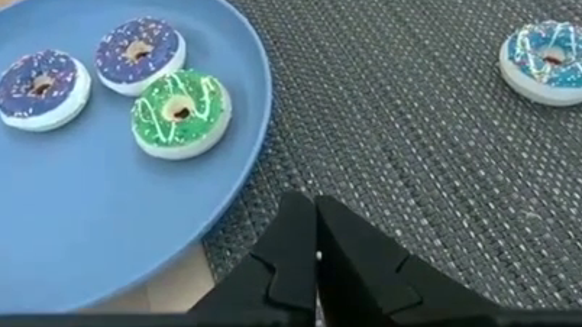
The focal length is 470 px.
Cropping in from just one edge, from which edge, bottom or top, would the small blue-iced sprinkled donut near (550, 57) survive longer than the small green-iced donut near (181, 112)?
bottom

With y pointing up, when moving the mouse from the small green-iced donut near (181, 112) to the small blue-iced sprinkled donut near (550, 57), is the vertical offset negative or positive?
positive

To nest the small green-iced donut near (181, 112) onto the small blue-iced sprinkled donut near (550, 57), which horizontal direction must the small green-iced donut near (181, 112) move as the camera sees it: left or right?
right

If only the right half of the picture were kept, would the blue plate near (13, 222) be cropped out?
yes

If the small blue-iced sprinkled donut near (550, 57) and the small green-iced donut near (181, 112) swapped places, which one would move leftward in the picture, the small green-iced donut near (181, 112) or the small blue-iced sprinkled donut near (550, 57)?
the small blue-iced sprinkled donut

